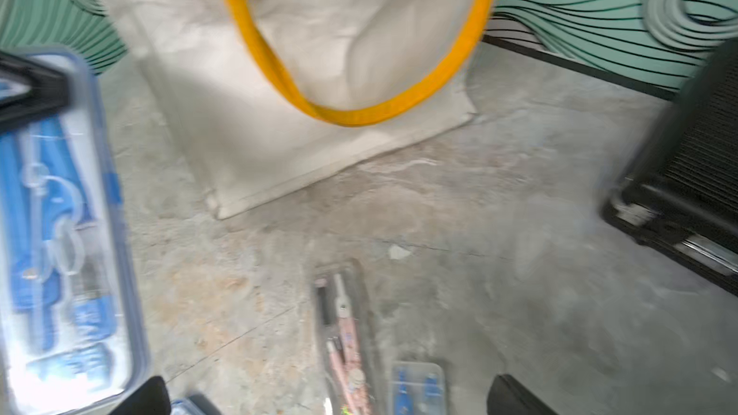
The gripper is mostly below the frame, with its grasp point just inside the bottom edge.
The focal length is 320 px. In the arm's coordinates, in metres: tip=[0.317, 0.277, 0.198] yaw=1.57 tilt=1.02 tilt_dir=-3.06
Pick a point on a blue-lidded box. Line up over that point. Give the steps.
Blue-lidded box: pixel (56, 255)
Where the gripper would land: (352, 413)
Error right in the image ≈ -0.134 m
Error up in the image ≈ 0.056 m
Image right, in the arm's axes = (cos(yaw), sin(yaw)) = (cos(1.57), sin(1.57)) = (0.001, 1.000)
Image up, in the arm's axes = (-sin(yaw), cos(yaw)) = (-1.000, 0.001)
Move = error right × image right + error up × image up = -0.134 × (0.001, 1.000) + 0.056 × (-1.000, 0.001) = (-0.056, -0.134) m
Target = tip + move = (0.317, 0.277) + (-0.056, -0.134) = (0.261, 0.143) m
Distance to move = √((-0.056)² + (-0.134)²) = 0.145 m
Lined up before moving (within 0.02 m)? 0.145 ≥ 0.02, so no
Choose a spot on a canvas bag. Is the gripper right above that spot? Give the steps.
Canvas bag: pixel (278, 33)
Where the gripper would land: (352, 413)
Error right in the image ≈ -0.037 m
Error up in the image ≈ 0.212 m
Image right, in the arm's axes = (cos(yaw), sin(yaw)) = (cos(1.57), sin(1.57)) = (0.001, 1.000)
Image up, in the arm's axes = (-sin(yaw), cos(yaw)) = (-1.000, 0.001)
Move = error right × image right + error up × image up = -0.037 × (0.001, 1.000) + 0.212 × (-1.000, 0.001) = (-0.212, -0.037) m
Target = tip + move = (0.317, 0.277) + (-0.212, -0.037) = (0.105, 0.240) m
Distance to move = √((-0.212)² + (-0.037)²) = 0.215 m
Lined up (within 0.02 m)? 0.215 ≥ 0.02, so no
